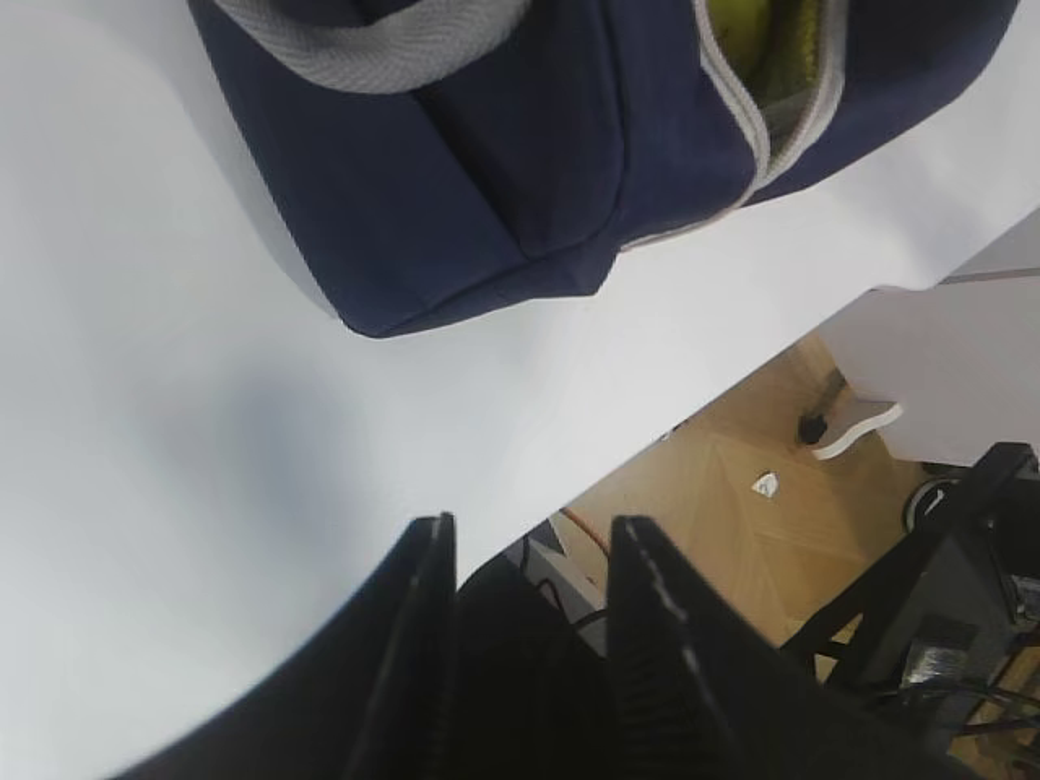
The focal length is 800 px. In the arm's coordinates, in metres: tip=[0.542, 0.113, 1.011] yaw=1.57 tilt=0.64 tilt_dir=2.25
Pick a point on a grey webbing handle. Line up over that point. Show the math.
Grey webbing handle: at (431, 39)
Spot straight below the gripper: (242, 450)
Error right in the picture ≈ 0.006 m
Error up in the picture ≈ 0.103 m
Picture right, in the arm's axes = (cos(yaw), sin(yaw)) = (cos(1.57), sin(1.57)) = (0.001, 1.000)
Picture up, in the arm's axes = (-sin(yaw), cos(yaw)) = (-1.000, 0.001)
Move = error right × picture right + error up × picture up = 0.006 × (0.001, 1.000) + 0.103 × (-1.000, 0.001) = (-0.103, 0.006) m
Goal = tip + move = (0.542, 0.113) + (-0.103, 0.006) = (0.439, 0.119) m
Distance to move = √((-0.103)² + 0.006²) = 0.103 m
Lined up to begin with (within 0.02 m)? 0.103 ≥ 0.02, so no
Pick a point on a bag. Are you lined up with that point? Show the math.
Bag: at (463, 155)
Spot straight below the gripper: (242, 450)
Error right in the picture ≈ 0.027 m
Error up in the picture ≈ 0.087 m
Picture right, in the arm's axes = (cos(yaw), sin(yaw)) = (cos(1.57), sin(1.57)) = (0.001, 1.000)
Picture up, in the arm's axes = (-sin(yaw), cos(yaw)) = (-1.000, 0.001)
Move = error right × picture right + error up × picture up = 0.027 × (0.001, 1.000) + 0.087 × (-1.000, 0.001) = (-0.087, 0.027) m
Goal = tip + move = (0.542, 0.113) + (-0.087, 0.027) = (0.455, 0.140) m
Distance to move = √((-0.087)² + 0.027²) = 0.091 m
Lined up (within 0.02 m)? 0.091 ≥ 0.02, so no
